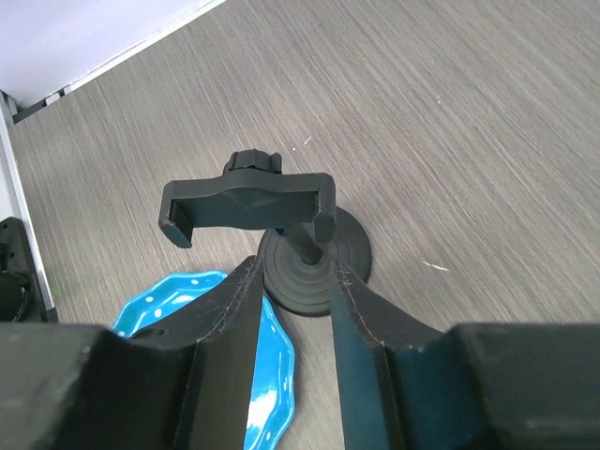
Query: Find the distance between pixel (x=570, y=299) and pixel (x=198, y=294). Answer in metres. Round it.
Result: 0.34 metres
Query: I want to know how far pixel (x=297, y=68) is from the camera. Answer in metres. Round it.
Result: 0.43 metres
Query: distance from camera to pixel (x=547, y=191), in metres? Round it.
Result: 0.34 metres
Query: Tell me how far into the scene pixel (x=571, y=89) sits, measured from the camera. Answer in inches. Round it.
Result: 14 inches
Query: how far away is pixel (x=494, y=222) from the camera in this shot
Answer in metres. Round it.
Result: 0.34 metres
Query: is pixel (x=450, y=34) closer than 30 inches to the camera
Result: yes
